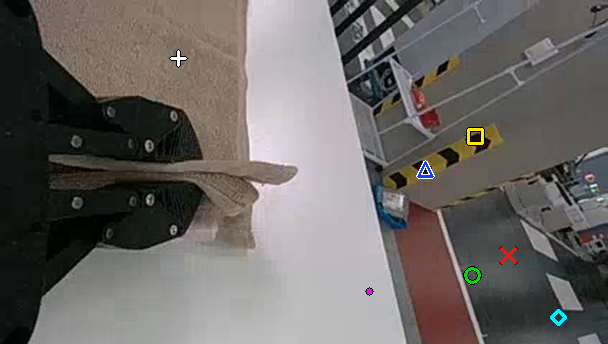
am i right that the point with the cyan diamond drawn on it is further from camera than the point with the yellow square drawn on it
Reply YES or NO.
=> YES
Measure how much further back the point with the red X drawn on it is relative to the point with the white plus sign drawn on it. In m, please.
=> approx. 3.68 meters
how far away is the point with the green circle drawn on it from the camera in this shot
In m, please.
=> approx. 2.79 meters
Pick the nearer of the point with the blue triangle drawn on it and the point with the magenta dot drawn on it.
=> the point with the magenta dot drawn on it
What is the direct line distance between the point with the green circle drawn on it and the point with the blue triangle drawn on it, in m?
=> approx. 1.37 meters
